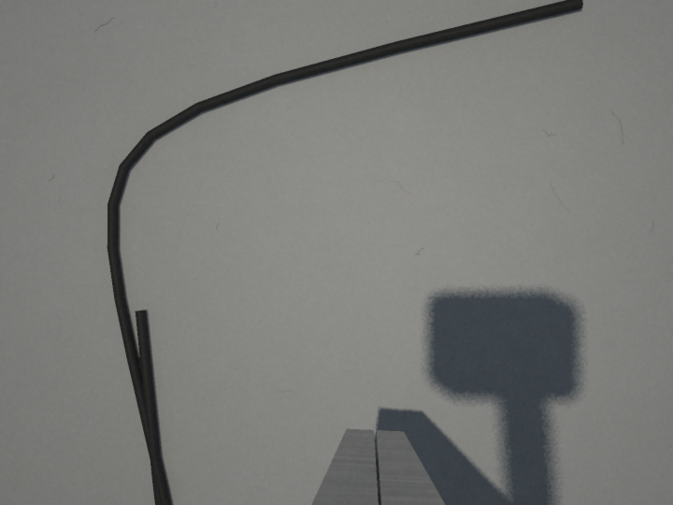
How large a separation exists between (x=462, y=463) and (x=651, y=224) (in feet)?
0.346

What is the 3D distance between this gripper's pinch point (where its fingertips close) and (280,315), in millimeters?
72

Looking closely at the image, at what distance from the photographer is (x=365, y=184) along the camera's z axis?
206 mm

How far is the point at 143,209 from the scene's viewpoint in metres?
0.224

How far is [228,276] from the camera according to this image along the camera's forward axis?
21.6cm

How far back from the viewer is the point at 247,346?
0.213 metres

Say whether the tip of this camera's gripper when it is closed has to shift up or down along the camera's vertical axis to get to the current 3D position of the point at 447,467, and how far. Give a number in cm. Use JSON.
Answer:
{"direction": "down", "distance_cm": 2.4}

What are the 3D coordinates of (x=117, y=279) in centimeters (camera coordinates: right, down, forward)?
(-8.9, 1.1, 22.2)

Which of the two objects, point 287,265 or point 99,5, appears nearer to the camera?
point 287,265

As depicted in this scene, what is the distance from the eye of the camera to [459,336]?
0.647 feet

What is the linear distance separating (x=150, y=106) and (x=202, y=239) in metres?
0.060

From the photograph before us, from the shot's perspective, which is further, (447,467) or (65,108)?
(65,108)

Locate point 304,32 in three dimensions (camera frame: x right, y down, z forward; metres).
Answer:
(-0.013, -0.086, 0.213)

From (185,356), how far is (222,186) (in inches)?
2.73

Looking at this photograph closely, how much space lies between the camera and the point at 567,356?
7.46 inches

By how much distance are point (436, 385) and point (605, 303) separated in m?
0.065

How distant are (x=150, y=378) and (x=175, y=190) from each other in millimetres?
76

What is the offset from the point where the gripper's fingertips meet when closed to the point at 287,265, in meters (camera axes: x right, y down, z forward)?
(-0.029, -0.048, 0.058)

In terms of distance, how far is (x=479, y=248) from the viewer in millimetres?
197

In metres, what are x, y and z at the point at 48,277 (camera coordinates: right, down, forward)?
(-0.122, 0.011, 0.232)

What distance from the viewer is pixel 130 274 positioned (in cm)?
22.5

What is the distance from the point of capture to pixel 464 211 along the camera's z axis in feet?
0.651

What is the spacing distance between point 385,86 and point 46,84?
0.482 ft

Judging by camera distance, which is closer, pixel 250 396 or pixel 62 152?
pixel 250 396
